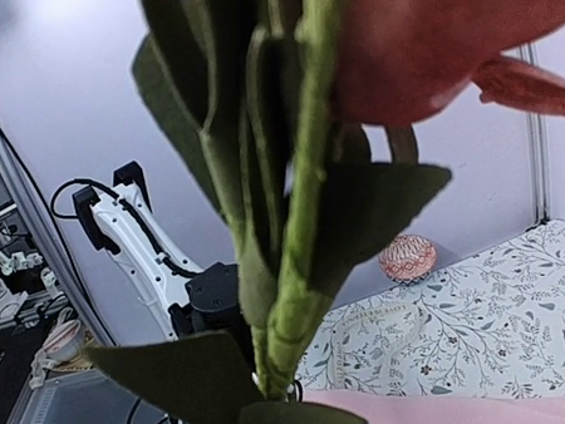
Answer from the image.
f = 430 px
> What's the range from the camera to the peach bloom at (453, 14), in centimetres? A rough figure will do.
Roughly 5 cm from the viewpoint.
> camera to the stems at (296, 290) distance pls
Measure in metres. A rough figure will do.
The depth is 0.06 m.
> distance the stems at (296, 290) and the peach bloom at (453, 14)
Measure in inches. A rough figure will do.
roughly 2 in
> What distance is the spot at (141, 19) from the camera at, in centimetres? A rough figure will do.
It's roughly 64 cm from the lens.
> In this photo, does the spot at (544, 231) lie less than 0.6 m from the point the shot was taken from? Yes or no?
no
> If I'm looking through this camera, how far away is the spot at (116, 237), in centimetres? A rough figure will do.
About 46 cm from the camera.
